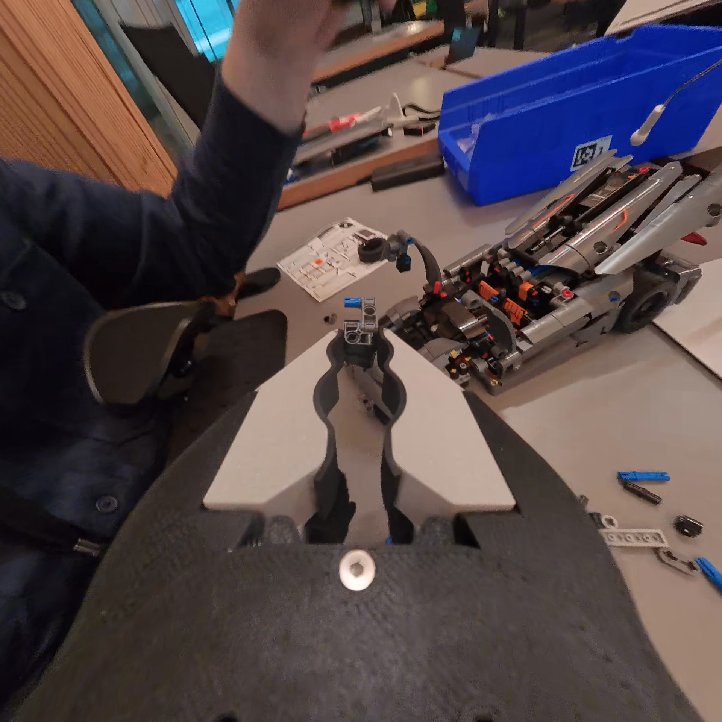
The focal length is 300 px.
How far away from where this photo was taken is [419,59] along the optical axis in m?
1.246

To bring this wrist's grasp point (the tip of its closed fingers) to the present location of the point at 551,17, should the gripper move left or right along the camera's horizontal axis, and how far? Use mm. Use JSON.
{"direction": "right", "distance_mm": 2174}

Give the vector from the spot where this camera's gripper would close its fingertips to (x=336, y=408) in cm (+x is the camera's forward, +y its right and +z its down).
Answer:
(12.1, -2.2, 5.8)

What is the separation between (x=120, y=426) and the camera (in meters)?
0.259

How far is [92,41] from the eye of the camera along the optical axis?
1.529 ft

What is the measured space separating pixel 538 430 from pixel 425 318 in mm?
120

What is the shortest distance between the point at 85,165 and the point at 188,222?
29.8 cm

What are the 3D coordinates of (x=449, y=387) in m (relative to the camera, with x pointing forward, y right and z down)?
(0.096, 0.028, 0.009)

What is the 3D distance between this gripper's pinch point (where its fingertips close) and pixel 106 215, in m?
0.319

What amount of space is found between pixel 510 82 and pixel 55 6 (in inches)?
25.93

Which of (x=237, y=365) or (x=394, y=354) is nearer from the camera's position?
(x=394, y=354)

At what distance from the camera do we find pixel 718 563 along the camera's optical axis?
0.151m

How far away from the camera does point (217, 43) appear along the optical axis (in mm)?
4465

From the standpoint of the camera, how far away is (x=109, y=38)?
3.109m

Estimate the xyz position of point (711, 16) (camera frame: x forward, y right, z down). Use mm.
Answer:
(1373, 1590, -1561)

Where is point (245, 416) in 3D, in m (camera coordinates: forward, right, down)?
(0.084, -0.032, 0.015)

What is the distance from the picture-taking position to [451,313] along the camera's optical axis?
0.248m

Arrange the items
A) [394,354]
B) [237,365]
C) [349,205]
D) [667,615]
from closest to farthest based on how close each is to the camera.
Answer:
[394,354]
[667,615]
[237,365]
[349,205]

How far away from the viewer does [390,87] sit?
1.033 m

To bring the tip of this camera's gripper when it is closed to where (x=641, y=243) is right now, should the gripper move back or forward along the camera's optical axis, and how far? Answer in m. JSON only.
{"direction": "forward", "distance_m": 0.046}

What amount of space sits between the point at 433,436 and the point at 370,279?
33.2 centimetres

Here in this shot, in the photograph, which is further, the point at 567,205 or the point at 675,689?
the point at 567,205

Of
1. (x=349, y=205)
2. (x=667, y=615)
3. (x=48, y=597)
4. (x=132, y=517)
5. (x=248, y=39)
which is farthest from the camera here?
(x=349, y=205)

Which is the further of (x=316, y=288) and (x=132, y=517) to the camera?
(x=316, y=288)

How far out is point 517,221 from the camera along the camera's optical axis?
26.5 centimetres

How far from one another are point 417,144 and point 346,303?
572 millimetres

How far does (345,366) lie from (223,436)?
0.227 m
